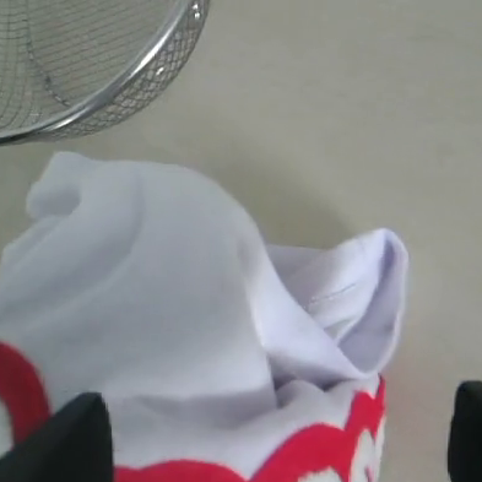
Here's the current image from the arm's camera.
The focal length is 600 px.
Operator: How much should the claw move across and up or down to aim at the basket located at (x=44, y=75), in centimeters? Positive means right and down.
Robot: (-14, -5)
Operator: Would a 50 centimeters advance of the TCP along its approach vector fall short of the basket located at (x=44, y=75)? (yes/no)
Robot: No
